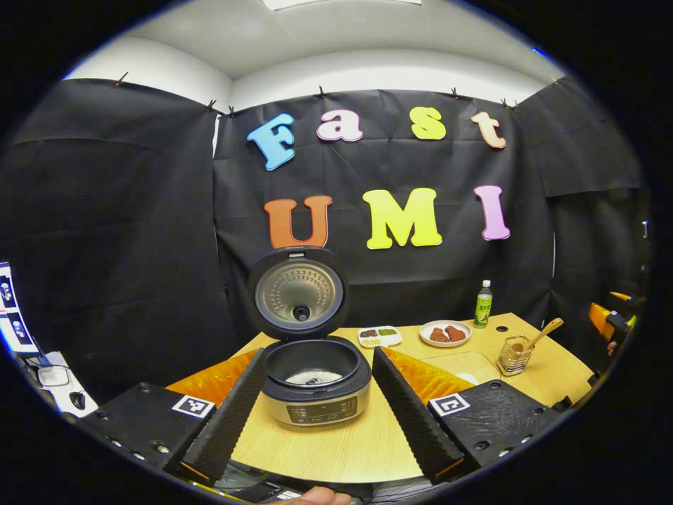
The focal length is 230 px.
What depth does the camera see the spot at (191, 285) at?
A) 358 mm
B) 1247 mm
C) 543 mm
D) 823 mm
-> D)
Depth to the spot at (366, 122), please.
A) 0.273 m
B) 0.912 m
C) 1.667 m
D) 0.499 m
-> B)
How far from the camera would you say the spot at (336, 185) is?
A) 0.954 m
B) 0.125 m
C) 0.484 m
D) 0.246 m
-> A)
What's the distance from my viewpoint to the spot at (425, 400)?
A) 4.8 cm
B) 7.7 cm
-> B)
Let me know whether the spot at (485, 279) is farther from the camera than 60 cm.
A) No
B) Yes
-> B)
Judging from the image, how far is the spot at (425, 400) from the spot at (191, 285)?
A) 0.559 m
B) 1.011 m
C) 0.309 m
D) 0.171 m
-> B)
